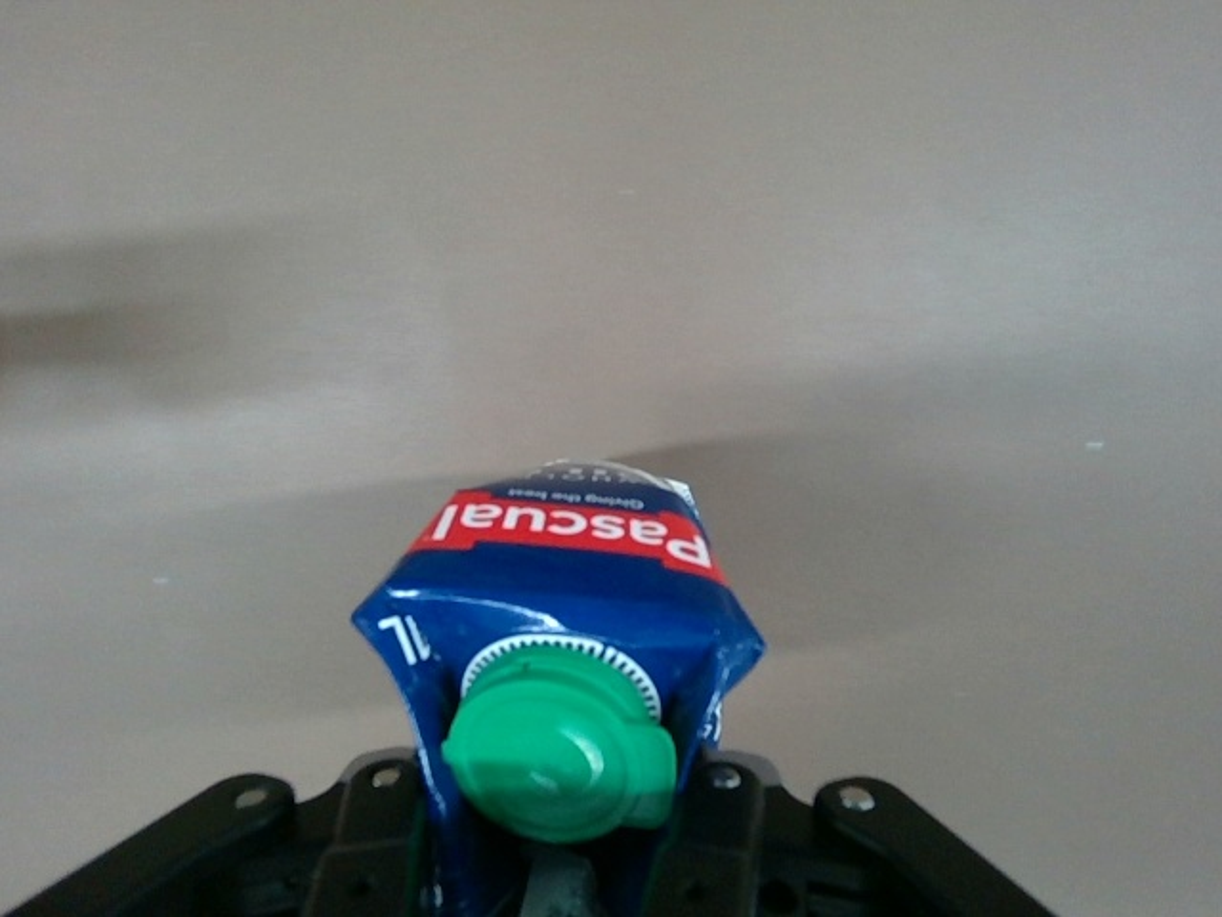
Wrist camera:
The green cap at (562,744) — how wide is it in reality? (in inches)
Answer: 1.4in.
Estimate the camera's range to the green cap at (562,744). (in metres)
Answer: 0.106m.
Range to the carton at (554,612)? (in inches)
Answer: 4.5in.
